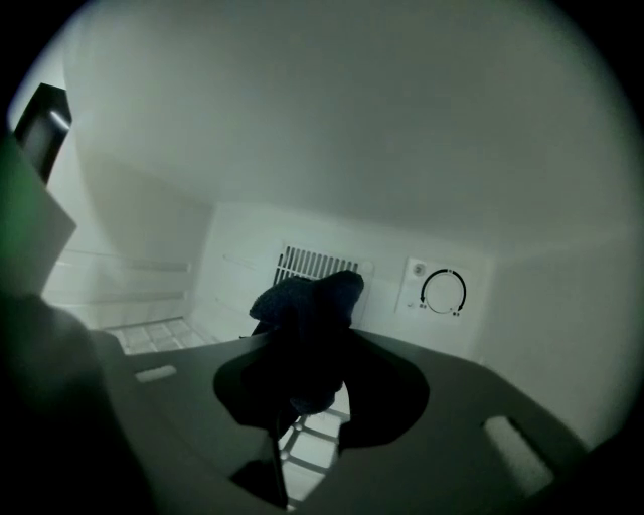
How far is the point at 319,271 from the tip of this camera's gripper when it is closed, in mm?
53

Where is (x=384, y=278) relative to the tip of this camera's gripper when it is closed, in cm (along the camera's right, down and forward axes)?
(6.0, -3.2, 2.2)

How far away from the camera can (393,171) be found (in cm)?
6.5

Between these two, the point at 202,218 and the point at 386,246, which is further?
the point at 202,218

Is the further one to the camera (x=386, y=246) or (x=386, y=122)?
(x=386, y=246)

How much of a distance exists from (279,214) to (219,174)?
0.07 m

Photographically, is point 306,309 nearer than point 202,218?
Yes

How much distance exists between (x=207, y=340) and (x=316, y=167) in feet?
0.77

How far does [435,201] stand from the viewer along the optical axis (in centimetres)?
7.6

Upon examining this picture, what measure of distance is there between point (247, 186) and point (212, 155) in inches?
1.80

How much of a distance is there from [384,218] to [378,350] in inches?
3.79

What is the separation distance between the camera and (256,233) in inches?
6.54

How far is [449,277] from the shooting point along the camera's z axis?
0.370 feet

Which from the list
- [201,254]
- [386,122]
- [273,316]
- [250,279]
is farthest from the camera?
[201,254]

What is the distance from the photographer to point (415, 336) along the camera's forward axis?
0.12m

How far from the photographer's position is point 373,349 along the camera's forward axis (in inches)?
2.60

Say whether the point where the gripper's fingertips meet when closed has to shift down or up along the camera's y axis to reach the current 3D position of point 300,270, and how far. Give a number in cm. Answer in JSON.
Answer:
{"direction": "up", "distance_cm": 3.7}

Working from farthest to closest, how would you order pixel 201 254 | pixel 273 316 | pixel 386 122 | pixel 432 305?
pixel 201 254, pixel 432 305, pixel 273 316, pixel 386 122

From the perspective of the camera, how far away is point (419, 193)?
0.07 meters

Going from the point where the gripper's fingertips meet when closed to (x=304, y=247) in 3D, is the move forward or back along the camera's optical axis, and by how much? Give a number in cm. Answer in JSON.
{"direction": "forward", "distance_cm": 4.4}

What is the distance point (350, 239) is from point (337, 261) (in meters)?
0.02

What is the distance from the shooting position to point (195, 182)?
0.12 m

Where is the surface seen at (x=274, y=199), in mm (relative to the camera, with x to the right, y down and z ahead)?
(-51, -54, 141)

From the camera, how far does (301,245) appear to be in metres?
0.15

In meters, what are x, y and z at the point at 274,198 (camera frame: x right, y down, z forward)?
(-0.050, -0.054, 0.139)

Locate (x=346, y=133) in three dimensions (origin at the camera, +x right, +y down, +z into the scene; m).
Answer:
(0.008, -0.047, 0.050)
